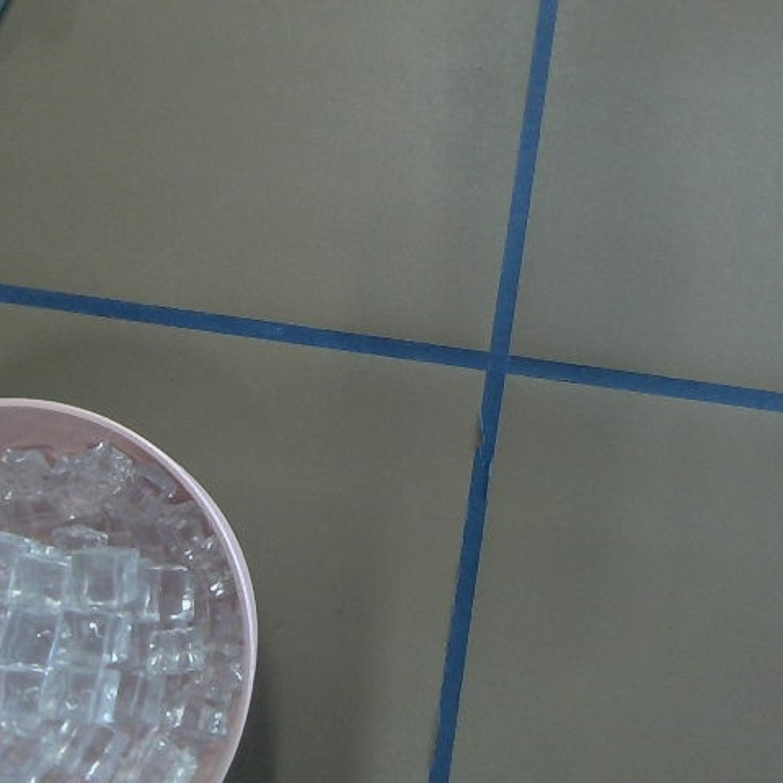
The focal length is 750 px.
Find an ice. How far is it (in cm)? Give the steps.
Location: (28, 637)
Edge pixels: (24, 665), (32, 610)
Size in the image = √((32 − 24)² + (665 − 610)²) = 56 px
True size ≈ 2.4 cm
Depth = focal length × true size ÷ size in the image = 750 × 2.4 ÷ 56 = 32.1 cm
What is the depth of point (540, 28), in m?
0.42
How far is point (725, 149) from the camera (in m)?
0.41
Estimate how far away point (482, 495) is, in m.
0.39
